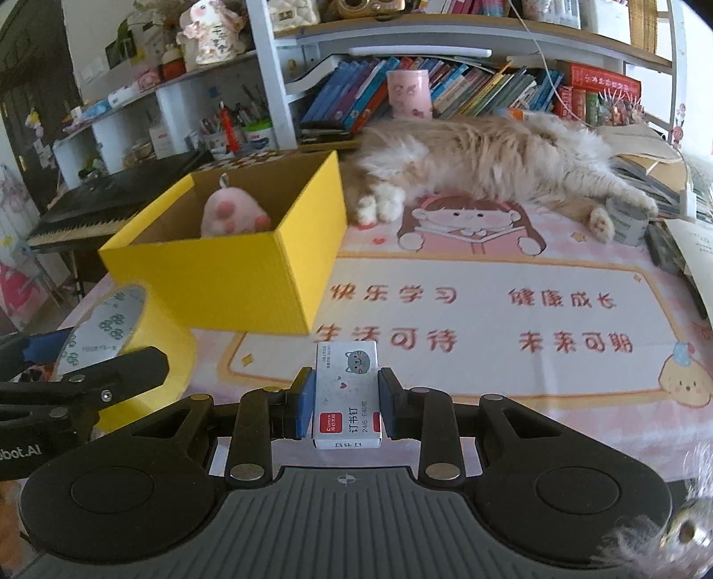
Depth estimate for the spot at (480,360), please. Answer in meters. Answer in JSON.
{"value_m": 0.269}
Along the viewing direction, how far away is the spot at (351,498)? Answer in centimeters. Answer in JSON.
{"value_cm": 5.0}
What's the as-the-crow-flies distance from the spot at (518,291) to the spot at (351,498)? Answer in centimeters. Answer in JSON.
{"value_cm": 33.4}
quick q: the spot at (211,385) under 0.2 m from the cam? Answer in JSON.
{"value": false}
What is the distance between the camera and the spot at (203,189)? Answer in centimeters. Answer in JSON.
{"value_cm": 46.0}
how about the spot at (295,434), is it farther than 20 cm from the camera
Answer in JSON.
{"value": false}
